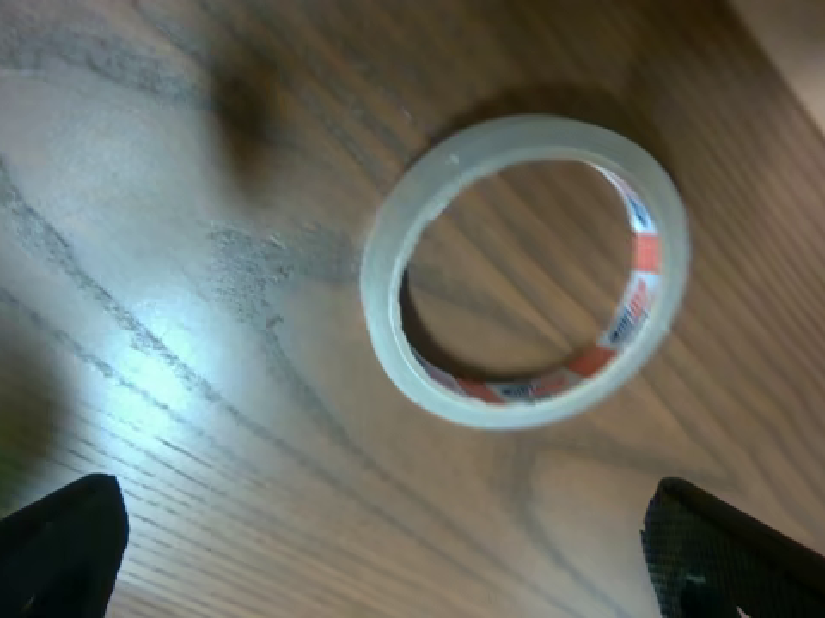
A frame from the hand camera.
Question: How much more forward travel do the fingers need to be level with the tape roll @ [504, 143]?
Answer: Looks like 73 mm.

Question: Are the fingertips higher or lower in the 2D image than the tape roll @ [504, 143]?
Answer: The fingertips are lower in the 2D image.

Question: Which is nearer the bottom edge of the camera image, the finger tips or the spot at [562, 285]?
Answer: The finger tips are closer to the bottom edge than the spot at [562, 285].

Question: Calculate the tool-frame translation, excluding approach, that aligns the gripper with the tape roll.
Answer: Go 32 mm to the right and 48 mm up.

